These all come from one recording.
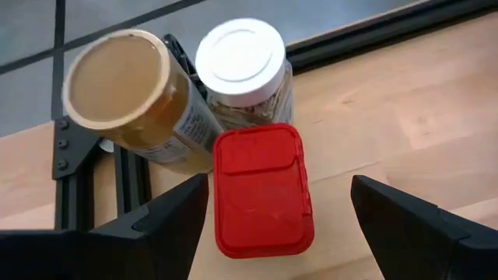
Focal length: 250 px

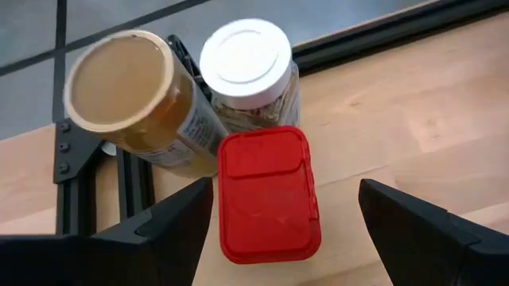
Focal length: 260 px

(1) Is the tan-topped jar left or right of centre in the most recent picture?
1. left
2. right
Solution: 1.
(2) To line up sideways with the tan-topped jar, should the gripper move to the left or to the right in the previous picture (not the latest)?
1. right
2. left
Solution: 2.
